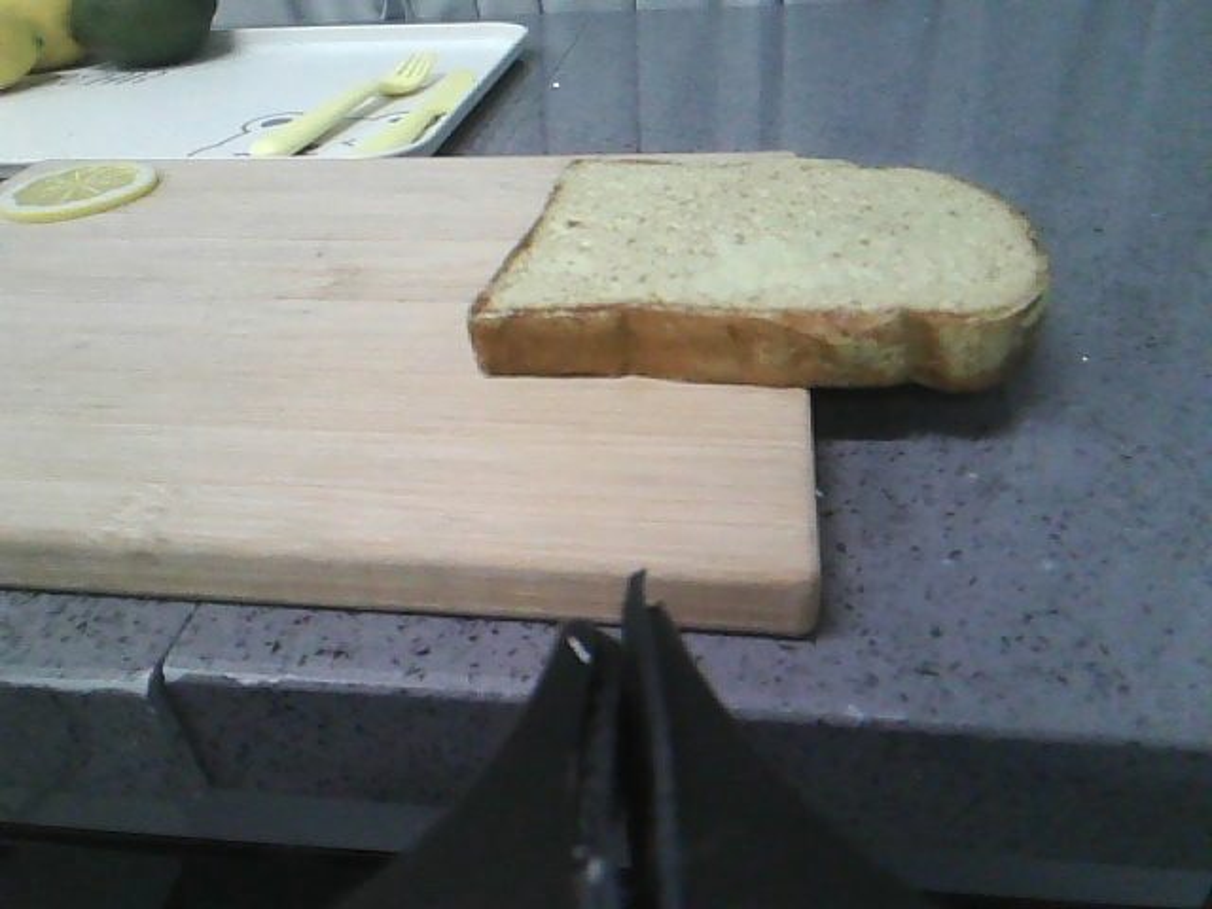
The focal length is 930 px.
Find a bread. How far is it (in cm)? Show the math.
Position in the image: (771, 269)
Edge pixels: (507, 259), (1046, 282)
Apparent size = sqrt((1046 - 507)^2 + (282 - 259)^2) = 539 px
Actual size: about 13.9 cm
Distance from the camera = focal length * actual size / apparent size = 930 * 13.9 / 539 = 24.0 cm
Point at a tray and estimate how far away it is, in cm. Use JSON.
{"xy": [203, 108], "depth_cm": 52.4}
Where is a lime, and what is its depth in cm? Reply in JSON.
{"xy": [127, 33], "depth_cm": 58.6}
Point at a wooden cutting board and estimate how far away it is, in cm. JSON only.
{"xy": [250, 411], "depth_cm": 23.6}
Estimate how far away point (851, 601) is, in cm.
19.2
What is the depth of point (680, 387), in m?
0.234
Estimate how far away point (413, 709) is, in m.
0.181
